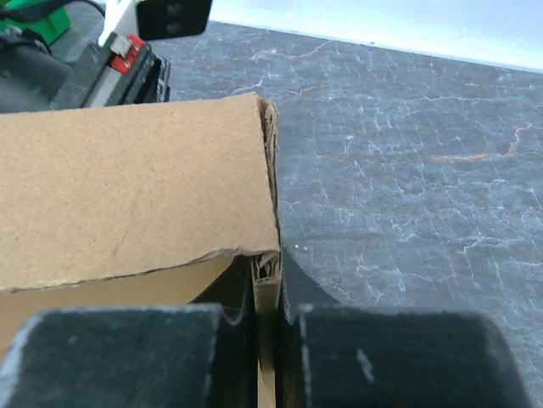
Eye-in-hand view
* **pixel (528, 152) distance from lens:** 32.1 centimeters
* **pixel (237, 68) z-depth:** 39.0 centimeters
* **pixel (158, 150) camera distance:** 9.0 centimeters
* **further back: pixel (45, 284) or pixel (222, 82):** Pixel (222, 82)
